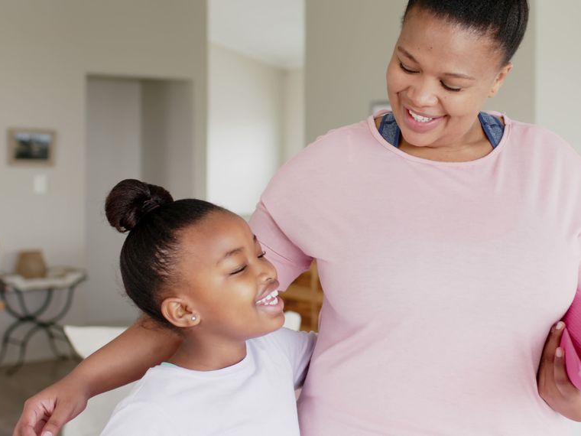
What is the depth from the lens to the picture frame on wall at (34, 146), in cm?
592.6
